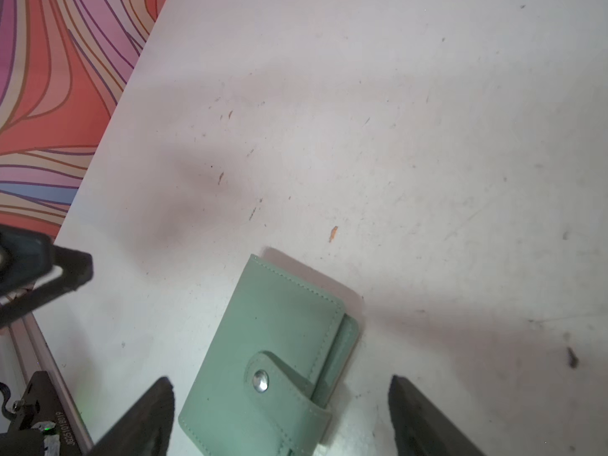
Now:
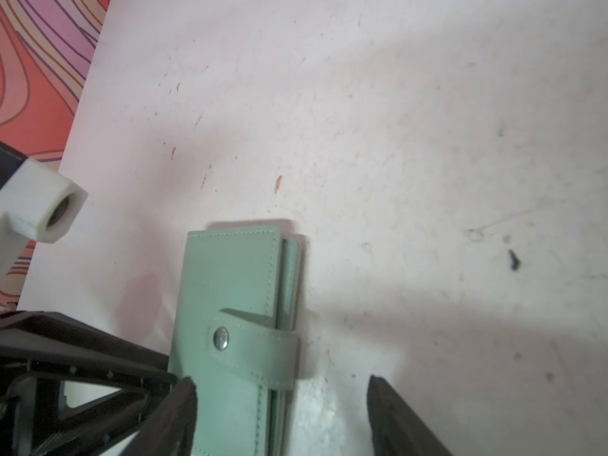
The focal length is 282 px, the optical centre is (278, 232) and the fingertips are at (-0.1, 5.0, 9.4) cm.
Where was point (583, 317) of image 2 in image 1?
out of view
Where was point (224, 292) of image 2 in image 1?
[273, 336]
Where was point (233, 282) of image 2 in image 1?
[284, 330]
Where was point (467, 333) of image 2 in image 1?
[521, 417]
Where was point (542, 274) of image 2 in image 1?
[599, 376]
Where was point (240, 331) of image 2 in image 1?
[279, 383]
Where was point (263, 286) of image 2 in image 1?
[312, 351]
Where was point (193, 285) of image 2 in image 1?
[243, 311]
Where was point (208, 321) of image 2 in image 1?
[252, 356]
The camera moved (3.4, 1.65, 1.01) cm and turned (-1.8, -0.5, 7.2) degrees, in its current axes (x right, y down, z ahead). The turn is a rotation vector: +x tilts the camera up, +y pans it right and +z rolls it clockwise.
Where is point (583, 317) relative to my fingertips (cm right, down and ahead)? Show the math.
Match in image 1: out of view, so can't triangulate
Estimated depth ≈ 7.7 cm
Right of the camera = (x - centre x) · depth / focal length = (583 - 278) · 7.7 / 282 = 8.3 cm
Down from the camera = (y - centre y) · depth / focal length = (317 - 232) · 7.7 / 282 = 2.3 cm
From the fingertips = (right, down, depth) - fingertips = (8.3, 2.3, 7.7) - (-0.1, 5.0, 9.4) = (8.4, -2.7, -1.7) cm
Between the fingers? no
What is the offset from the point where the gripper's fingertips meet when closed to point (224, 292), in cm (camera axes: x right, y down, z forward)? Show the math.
Match in image 1: (273, 336)
Lens distortion: small
Corrected for the turn = (273, 336) rotated by (1.8, 0.5, -7.2) degrees = (288, 326)
Disparity in x = 288 - 224 = 64 px
Pixels from centre = 288 - 278 = 10 px
Depth = (focal length · move right - pixels from centre · move ahead) / disparity = (282 · 3.4 - 10 · 1.01) / 64 = (958.8 - 10.1) / 64 = 948.7 / 64 = 14.8 cm
Right of the camera ≈ -2.8 cm
Down from the camera ≈ 3.0 cm
From the fingertips = (right, down, depth) - fingertips = (-2.8, 3.0, 14.8) - (-0.1, 5.0, 9.4) = (-2.7, -2.0, 5.4) cm
Between the fingers? no
